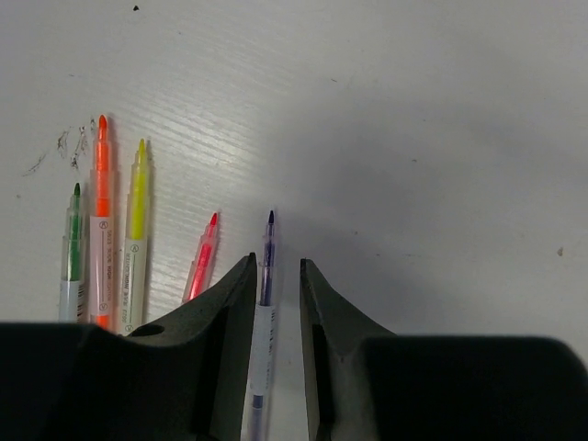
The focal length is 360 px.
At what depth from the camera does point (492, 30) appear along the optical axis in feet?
0.538

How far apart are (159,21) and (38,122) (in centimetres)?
7.2

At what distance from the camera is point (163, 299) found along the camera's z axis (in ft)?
0.588

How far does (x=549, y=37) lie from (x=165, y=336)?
20.5cm

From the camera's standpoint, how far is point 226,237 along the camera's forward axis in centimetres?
17.5

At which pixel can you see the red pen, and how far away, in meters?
(202,262), 0.172 meters

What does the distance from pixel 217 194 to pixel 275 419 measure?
125 mm

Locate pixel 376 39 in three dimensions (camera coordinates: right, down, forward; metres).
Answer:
(0.038, -0.084, 0.163)

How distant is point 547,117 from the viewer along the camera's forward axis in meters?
0.172

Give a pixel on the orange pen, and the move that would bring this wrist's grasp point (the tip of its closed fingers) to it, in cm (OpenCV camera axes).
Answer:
[101,220], offset (-8.2, -1.9, 1.5)

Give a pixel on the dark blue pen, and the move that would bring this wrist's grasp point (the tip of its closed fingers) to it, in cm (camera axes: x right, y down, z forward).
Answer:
(265,276), offset (-0.7, 0.9, 3.0)

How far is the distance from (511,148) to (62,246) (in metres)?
0.223

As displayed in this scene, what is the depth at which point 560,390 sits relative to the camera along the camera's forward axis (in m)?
0.031

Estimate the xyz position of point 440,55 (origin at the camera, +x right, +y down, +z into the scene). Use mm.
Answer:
(68, -77, 165)

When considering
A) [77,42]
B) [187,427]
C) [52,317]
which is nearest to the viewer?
[187,427]

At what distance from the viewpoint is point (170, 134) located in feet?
0.545

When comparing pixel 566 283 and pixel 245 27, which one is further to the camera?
pixel 566 283

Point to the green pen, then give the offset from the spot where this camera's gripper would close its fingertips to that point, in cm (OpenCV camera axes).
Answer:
[73, 243], offset (-9.7, -0.8, 1.8)

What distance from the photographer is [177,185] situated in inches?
6.70

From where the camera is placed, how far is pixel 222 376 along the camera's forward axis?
0.281 feet

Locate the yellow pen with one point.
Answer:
(137, 234)

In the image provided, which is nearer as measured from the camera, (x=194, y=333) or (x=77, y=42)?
(x=194, y=333)
